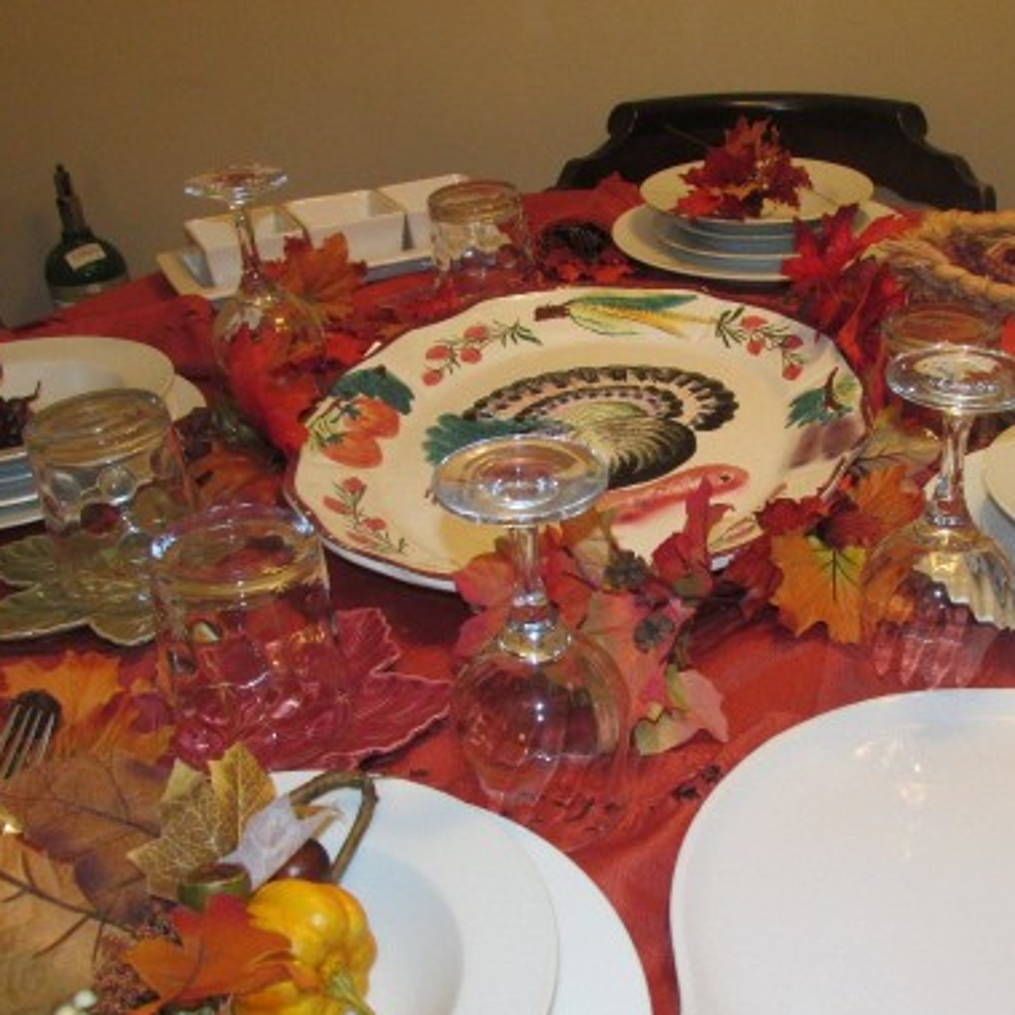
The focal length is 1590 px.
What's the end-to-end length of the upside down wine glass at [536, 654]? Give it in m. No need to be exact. roughly 0.2 m
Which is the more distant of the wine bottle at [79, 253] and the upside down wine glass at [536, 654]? the wine bottle
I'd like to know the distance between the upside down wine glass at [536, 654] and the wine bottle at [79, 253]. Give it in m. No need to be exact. roughly 1.3 m
